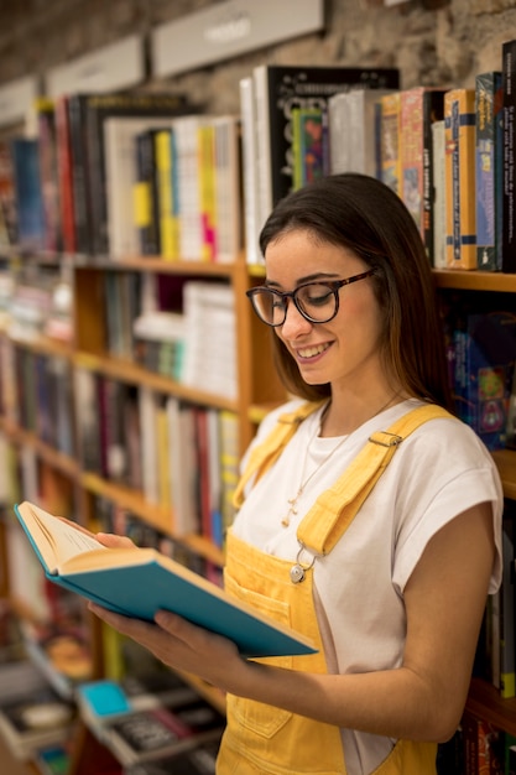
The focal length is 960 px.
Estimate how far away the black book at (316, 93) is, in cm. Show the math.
Opposite edges: (261, 66), (261, 225)
True span ≈ 29.1 cm
Span in pixels = 225 − 66 = 159 px
Distance from the camera = focal length × true span / span in pixels = 960 × 29.1 / 159 = 175.7 cm
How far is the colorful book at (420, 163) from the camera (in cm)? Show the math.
Opposite edges: (441, 88), (428, 257)
True span ≈ 26.6 cm
Span in pixels = √((441 − 428)² + (257 − 88)²) = 169 px
Distance from the camera = focal length × true span / span in pixels = 960 × 26.6 / 169 = 151.1 cm
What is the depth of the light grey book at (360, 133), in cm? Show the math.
Opposite edges: (360, 89), (360, 174)
True span ≈ 14.4 cm
Span in pixels = 174 − 89 = 85 px
Distance from the camera = focal length × true span / span in pixels = 960 × 14.4 / 85 = 162.6 cm
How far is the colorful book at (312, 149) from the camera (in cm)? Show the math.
Opposite edges: (305, 108), (306, 185)
True span ≈ 14.0 cm
Span in pixels = √((306 − 305)² + (185 − 108)²) = 77 px
Distance from the camera = focal length × true span / span in pixels = 960 × 14.0 / 77 = 174.5 cm
